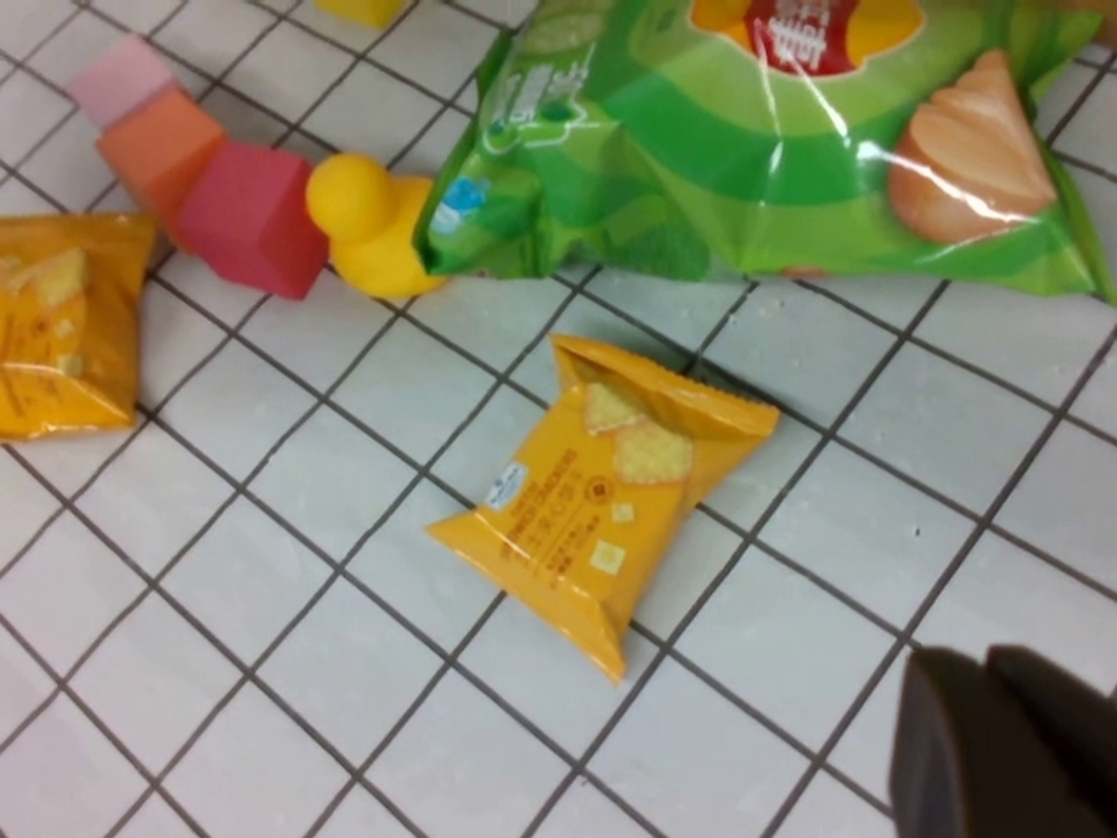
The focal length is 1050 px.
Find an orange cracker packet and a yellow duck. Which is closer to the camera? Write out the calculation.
Orange cracker packet: at (637, 440), depth ≈ 28.6 cm
Yellow duck: at (367, 208), depth ≈ 33.9 cm
Compare the depths: 28.6 < 33.9
Closer: orange cracker packet
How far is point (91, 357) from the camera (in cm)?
34.4
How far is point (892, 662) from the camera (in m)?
0.273
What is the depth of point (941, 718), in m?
0.101
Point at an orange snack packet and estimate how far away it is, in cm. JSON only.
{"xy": [72, 269], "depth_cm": 35.3}
